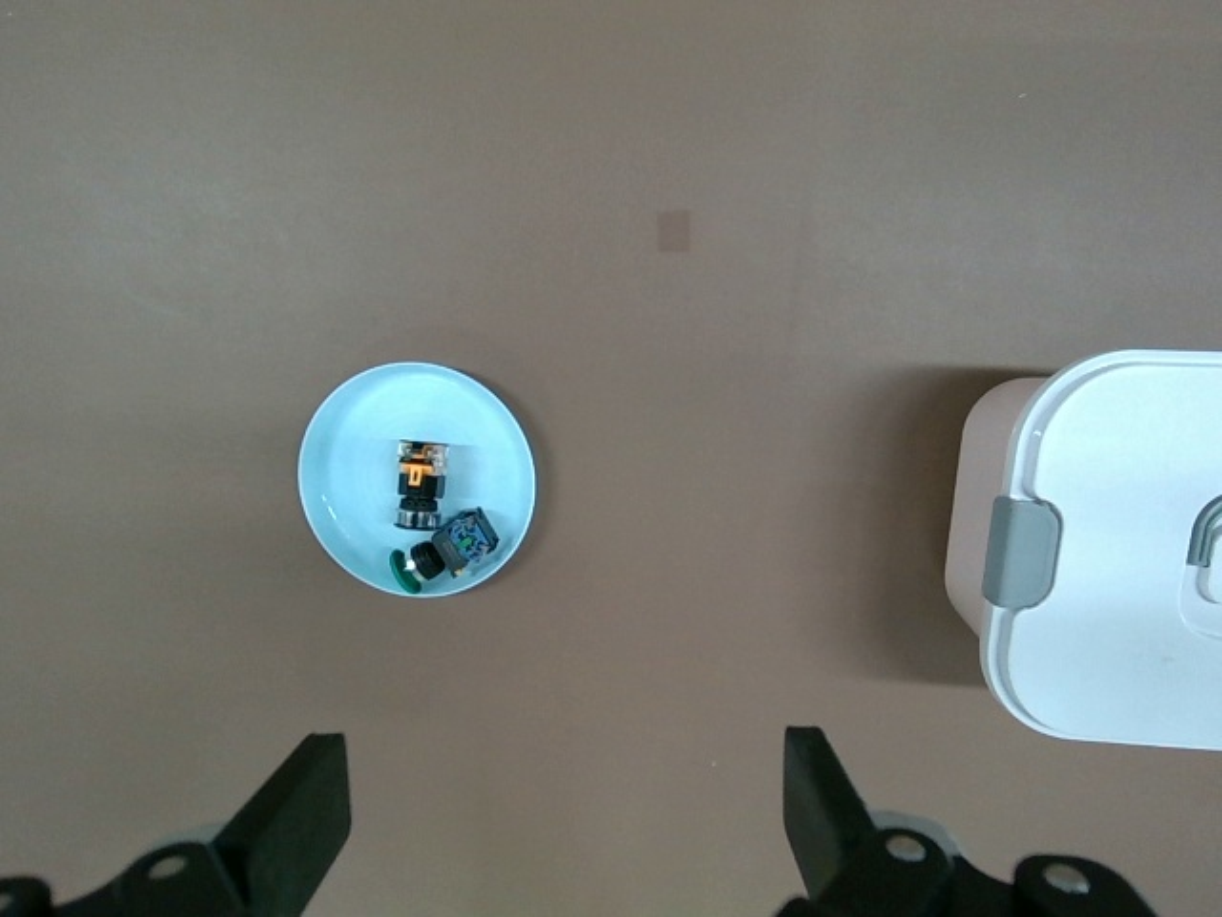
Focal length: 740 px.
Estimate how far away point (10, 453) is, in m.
0.593
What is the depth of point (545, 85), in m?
0.531
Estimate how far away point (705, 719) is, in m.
0.619
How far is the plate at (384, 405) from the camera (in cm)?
57.8
